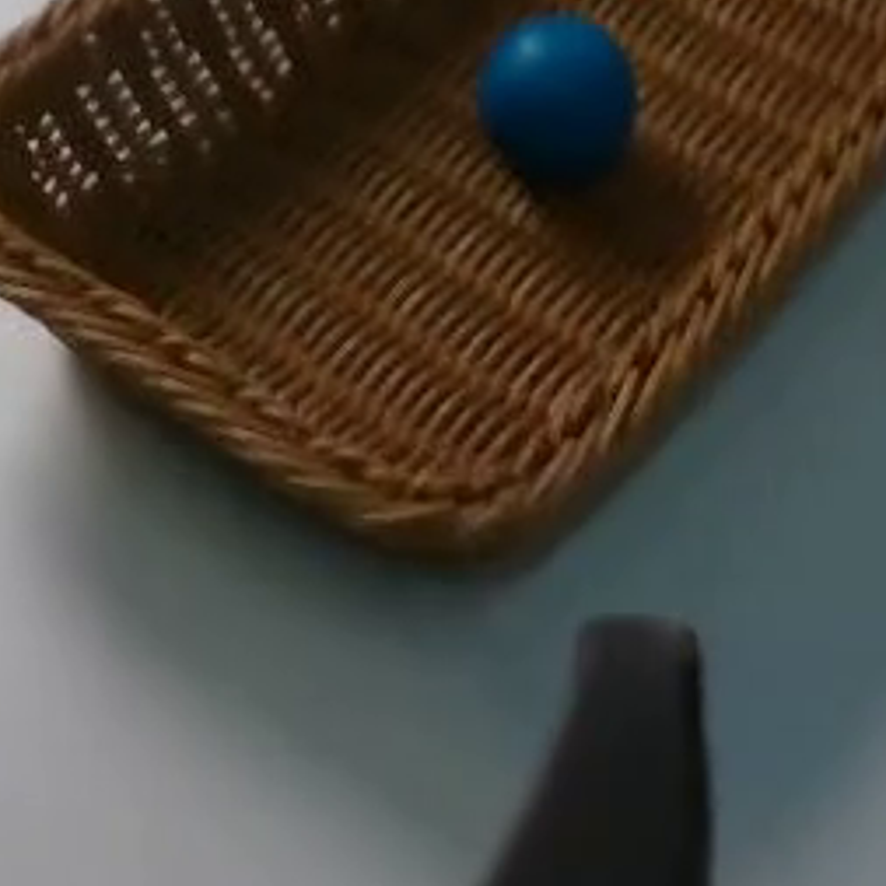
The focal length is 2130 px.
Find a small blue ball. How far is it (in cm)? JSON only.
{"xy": [558, 92], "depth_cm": 55.9}
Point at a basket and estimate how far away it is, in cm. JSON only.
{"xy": [222, 169], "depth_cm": 58.7}
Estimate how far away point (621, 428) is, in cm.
46.3
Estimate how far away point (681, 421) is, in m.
0.54
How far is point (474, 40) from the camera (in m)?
0.62
